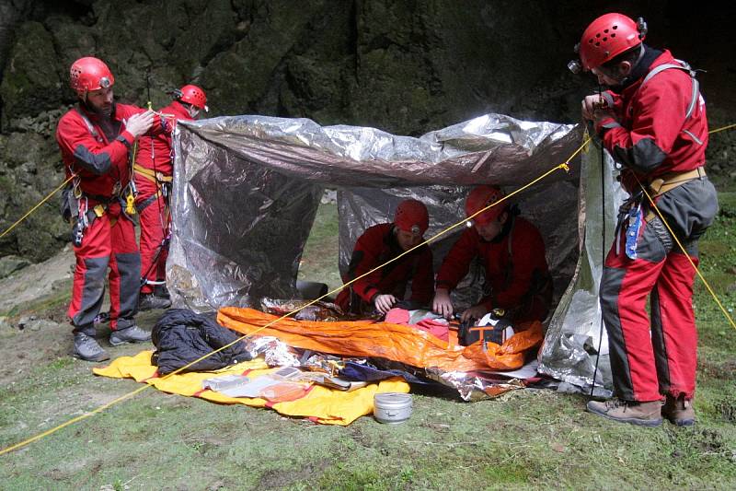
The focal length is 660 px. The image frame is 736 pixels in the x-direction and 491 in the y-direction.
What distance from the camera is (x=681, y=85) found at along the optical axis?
103 inches

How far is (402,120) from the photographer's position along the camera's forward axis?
877 centimetres

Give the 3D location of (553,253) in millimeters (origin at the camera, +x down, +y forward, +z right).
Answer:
(58, 4637, 1293)

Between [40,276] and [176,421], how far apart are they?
557 cm

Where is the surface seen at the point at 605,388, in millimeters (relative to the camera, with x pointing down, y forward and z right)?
(696, 3246, 1161)

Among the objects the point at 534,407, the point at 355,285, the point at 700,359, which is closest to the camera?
the point at 534,407

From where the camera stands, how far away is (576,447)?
8.84ft

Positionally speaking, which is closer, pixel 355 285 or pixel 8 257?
pixel 355 285

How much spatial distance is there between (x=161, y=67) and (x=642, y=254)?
26.7ft

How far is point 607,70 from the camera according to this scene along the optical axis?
9.09 ft

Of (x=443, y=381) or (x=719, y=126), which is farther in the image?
(x=719, y=126)

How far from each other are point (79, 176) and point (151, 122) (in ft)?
1.78

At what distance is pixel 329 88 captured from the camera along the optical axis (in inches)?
359

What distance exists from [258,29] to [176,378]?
22.3ft

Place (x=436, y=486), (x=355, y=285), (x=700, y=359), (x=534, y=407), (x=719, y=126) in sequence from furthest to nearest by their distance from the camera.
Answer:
(x=719, y=126) → (x=355, y=285) → (x=700, y=359) → (x=534, y=407) → (x=436, y=486)

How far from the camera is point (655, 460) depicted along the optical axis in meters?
2.59

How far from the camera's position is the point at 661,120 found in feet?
8.50

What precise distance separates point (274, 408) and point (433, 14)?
6.77 meters

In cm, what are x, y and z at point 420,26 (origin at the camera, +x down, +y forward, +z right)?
(-285, 866, 69)

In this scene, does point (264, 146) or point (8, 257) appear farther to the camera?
point (8, 257)

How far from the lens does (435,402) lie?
3.27 m

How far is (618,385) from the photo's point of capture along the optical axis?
2.87 m

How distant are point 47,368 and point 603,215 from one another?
10.7 feet
